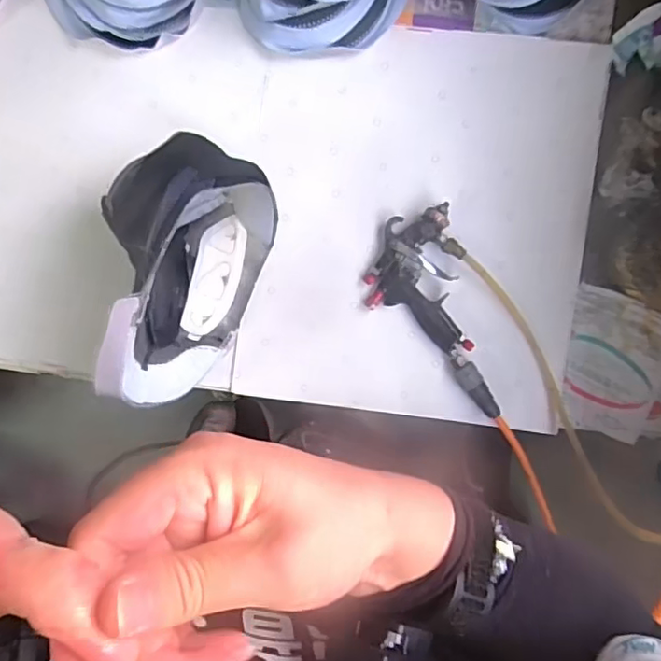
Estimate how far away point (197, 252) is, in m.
0.553
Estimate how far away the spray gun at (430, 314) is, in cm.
69.5
